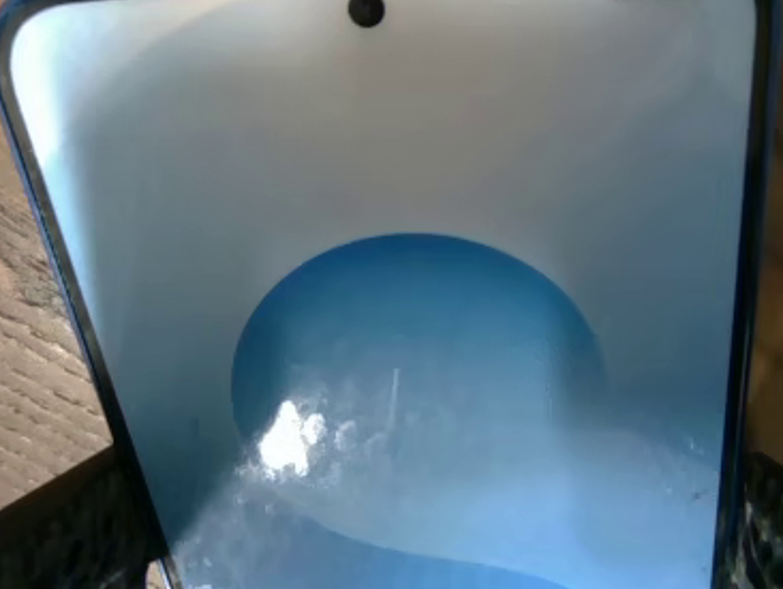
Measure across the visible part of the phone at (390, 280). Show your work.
True size ~ 7.8 cm
Opposite edges: (62, 292), (757, 267)
Apparent size = sqrt((757 - 62)**2 + (292 - 267)**2) = 695 px
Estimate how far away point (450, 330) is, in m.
0.08
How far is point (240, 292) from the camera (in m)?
0.08
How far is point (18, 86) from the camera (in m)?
0.07
